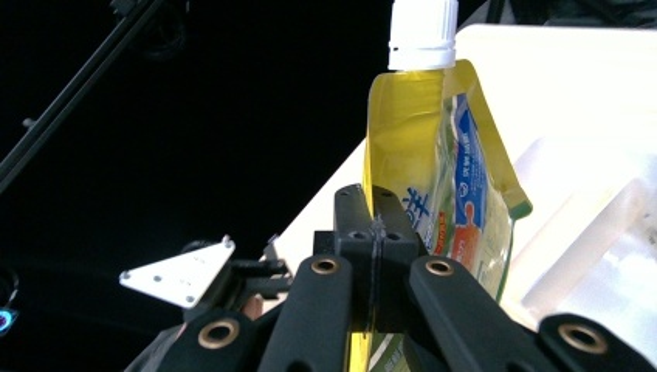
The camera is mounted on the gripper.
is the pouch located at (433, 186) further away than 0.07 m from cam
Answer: Yes.
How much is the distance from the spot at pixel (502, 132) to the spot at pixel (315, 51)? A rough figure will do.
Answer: About 0.73 m.
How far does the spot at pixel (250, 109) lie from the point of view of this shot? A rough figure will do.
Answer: About 1.01 m.
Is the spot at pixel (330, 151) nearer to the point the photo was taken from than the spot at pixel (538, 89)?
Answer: No.
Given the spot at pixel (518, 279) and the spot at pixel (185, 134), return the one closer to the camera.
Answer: The spot at pixel (518, 279).
